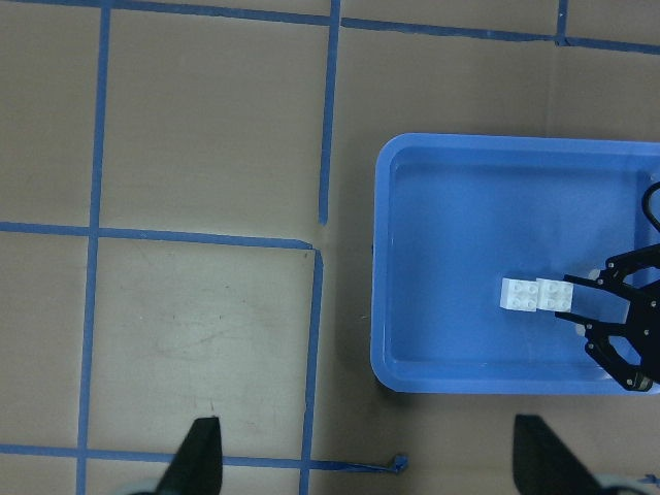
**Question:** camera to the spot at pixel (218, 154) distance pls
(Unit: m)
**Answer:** 0.510

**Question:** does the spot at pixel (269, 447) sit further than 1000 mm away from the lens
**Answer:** Nope.

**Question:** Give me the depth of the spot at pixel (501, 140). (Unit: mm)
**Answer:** 490

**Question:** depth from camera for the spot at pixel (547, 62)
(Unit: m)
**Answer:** 0.519

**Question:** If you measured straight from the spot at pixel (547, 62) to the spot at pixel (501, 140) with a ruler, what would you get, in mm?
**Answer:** 114

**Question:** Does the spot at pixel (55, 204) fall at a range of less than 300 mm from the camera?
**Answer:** Nope.

